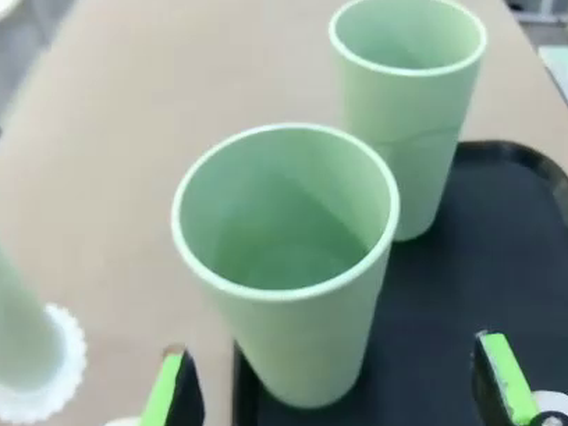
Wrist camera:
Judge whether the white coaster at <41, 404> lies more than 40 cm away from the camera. Nope
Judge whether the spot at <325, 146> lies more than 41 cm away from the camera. Nope
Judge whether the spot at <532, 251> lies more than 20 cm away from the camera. Yep
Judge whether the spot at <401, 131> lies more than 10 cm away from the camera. Yep
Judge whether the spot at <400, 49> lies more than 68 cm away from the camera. Nope
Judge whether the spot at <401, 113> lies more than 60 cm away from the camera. Nope
